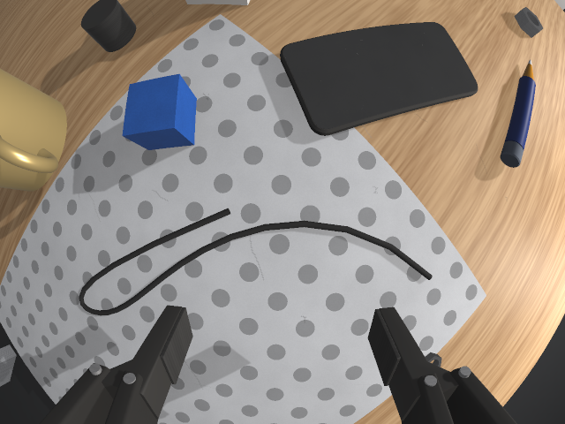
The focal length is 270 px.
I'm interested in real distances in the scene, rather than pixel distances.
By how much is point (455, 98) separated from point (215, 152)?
0.171 metres

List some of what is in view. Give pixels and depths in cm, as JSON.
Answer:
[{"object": "cylinder", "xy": [109, 25], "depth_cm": 13.2}, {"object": "phone", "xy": [374, 74], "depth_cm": 14.8}, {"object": "block", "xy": [161, 113], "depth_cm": 12.3}, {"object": "nut", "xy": [435, 357], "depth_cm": 14.3}, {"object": "marker", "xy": [519, 120], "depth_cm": 14.1}, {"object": "mug", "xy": [29, 132], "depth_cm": 11.8}]

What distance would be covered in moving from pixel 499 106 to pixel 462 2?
0.394 feet

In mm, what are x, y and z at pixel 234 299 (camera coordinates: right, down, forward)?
(-29, 53, 152)

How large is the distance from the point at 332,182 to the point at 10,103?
21.7 cm

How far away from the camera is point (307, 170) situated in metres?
0.154

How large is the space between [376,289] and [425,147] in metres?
0.098

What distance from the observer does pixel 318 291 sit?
0.498ft

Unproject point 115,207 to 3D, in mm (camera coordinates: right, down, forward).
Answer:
(-112, -3, 154)

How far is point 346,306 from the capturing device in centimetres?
15.1

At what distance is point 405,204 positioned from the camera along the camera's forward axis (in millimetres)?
153

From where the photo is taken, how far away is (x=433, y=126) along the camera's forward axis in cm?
15.7

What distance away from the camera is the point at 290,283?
152 millimetres

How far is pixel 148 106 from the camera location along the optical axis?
123mm

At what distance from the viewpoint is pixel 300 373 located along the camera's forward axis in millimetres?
150
